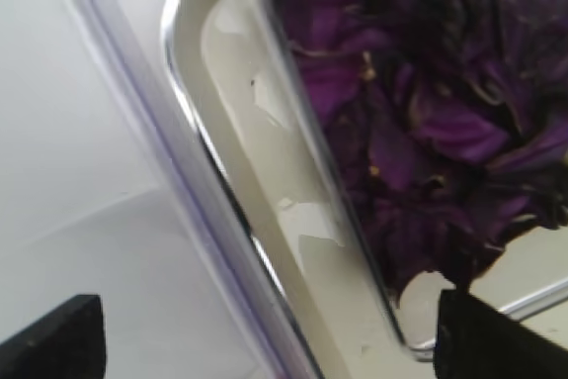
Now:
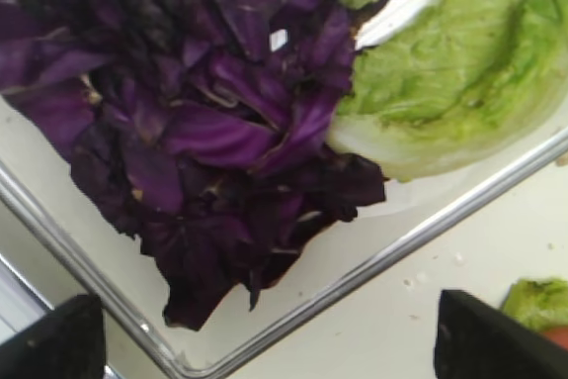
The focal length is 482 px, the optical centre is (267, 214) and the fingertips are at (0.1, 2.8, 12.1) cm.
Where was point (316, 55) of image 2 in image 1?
[554, 73]
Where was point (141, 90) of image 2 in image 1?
[422, 75]
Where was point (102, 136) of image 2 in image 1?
[363, 111]
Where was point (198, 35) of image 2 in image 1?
[478, 35]
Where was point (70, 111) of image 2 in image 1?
[342, 83]
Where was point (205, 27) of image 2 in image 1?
[485, 29]
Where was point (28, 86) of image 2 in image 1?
[331, 52]
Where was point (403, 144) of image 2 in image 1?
out of view
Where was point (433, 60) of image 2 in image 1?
out of view
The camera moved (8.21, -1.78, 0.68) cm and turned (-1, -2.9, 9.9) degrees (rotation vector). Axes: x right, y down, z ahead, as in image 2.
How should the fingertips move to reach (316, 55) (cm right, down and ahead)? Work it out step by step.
Match in image 1: (554, 73)
Lens distortion: small
Corrected for the turn = (554, 73) rotated by (1, 2.9, -9.9) degrees = (559, 8)
Parallax in x = 559 - 316 = 243 px
Pixels from centre = 559 - 267 = 292 px
Depth = (focal length · move right - pixels from centre · move ahead) / parallax = (482 · 8.21 - 292 · 0.68) / 243 = (3957.22 - 198.56) / 243 = 3758.66 / 243 = 15.5 cm
Right of the camera = (x - centre x) · depth / focal length = (316 - 267) · 15.5 / 482 = 1.6 cm
Down from the camera = (y - centre y) · depth / focal length = (55 - 214) · 15.5 / 482 = -5.1 cm
Offset = (right, down, depth) - fingertips = (1.6, -5.1, 15.5) - (0.1, 2.8, 12.1) = (1.5, -7.9, 3.4) cm
If I closed now, would that point be between the fingertips? no
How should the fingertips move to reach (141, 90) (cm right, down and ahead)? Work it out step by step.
Match in image 1: (422, 75)
Lens distortion: small
Corrected for the turn = (422, 75) rotated by (1, 2.9, -9.9) degrees = (422, 36)
Parallax in x = 422 - 141 = 281 px
Pixels from centre = 422 - 267 = 155 px
Depth = (focal length · move right - pixels from centre · move ahead) / parallax = (482 · 8.21 - 155 · 0.68) / 281 = (3957.22 - 105.4) / 281 = 3851.82 / 281 = 13.7 cm
Right of the camera = (x - centre x) · depth / focal length = (141 - 267) · 13.7 / 482 = -3.6 cm
Down from the camera = (y - centre y) · depth / focal length = (90 - 214) · 13.7 / 482 = -3.5 cm
Offset = (right, down, depth) - fingertips = (-3.6, -3.5, 13.7) - (0.1, 2.8, 12.1) = (-3.7, -6.3, 1.6) cm
If I closed now, would that point be between the fingertips? no
